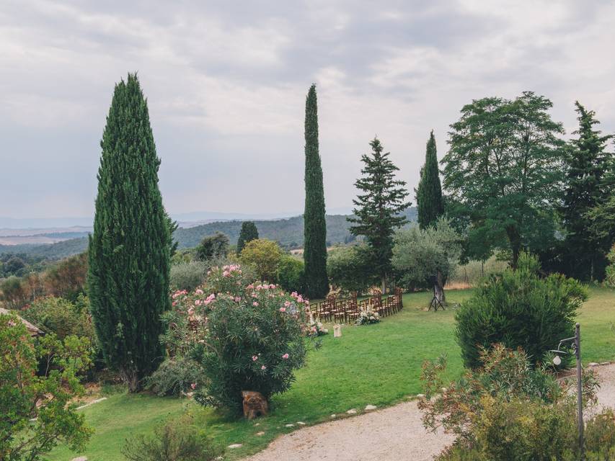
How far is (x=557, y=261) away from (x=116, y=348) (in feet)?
81.8

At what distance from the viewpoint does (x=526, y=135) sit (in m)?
26.2

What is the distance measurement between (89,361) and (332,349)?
937 cm

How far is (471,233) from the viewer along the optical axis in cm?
2576

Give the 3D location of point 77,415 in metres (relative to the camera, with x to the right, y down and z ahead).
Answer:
(-2.71, 2.19, 5.42)

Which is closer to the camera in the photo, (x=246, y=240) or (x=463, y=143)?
(x=463, y=143)

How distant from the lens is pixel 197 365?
950 centimetres

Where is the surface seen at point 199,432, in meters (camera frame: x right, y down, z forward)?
(-1.56, 2.92, 6.56)

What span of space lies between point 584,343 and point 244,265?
63.5 feet

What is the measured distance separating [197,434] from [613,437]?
546 centimetres

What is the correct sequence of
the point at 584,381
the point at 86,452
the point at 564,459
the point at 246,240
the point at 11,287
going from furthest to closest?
the point at 246,240, the point at 11,287, the point at 86,452, the point at 584,381, the point at 564,459

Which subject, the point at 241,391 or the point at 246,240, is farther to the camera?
the point at 246,240

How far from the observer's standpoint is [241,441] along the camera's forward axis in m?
7.73

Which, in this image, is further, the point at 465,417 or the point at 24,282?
the point at 24,282

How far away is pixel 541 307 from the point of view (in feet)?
30.2

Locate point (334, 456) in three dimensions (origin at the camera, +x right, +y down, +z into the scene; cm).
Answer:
(42, 346, 689)

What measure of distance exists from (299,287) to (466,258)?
1055 cm

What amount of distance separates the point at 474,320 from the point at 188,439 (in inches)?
237

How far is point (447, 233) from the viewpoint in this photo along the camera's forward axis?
73.7ft

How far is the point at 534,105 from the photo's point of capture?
84.4 feet

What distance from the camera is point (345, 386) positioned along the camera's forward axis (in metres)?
10.2

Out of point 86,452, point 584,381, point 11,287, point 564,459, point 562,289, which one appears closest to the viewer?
point 564,459

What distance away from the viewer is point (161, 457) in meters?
6.10
